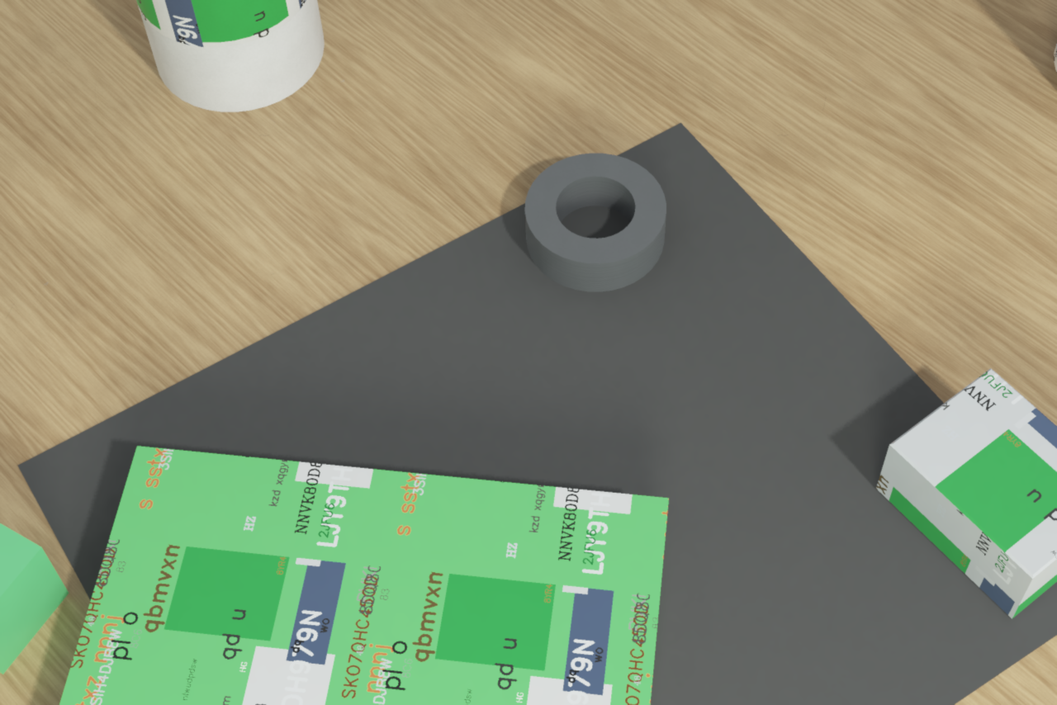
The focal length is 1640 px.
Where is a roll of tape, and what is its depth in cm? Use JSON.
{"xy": [600, 254], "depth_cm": 64.7}
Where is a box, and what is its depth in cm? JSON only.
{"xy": [983, 489], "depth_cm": 56.8}
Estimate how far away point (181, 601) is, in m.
0.555
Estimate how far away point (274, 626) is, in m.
0.549
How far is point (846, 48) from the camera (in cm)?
73.3
